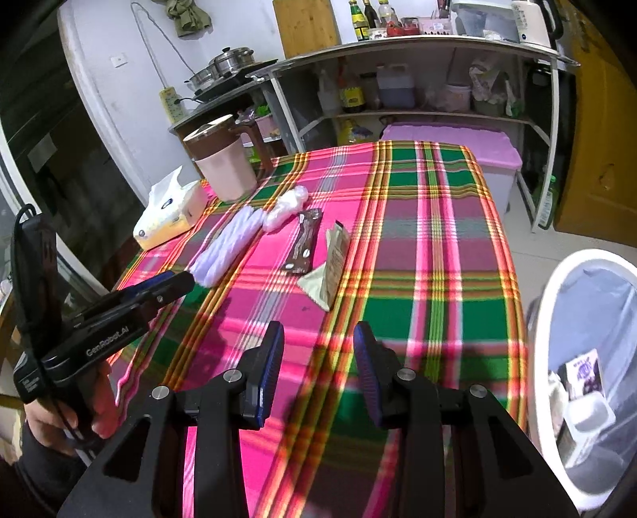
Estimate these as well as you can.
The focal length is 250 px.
1. Camera distance of the point at (x=242, y=442), in centimeters?
13.8
2. Need depth of the point at (x=289, y=455) from the camera. [centimeters]
12.6
3. Using depth, how far is the point at (x=286, y=254) from the point at (x=289, y=455), in centimeters?
19.0
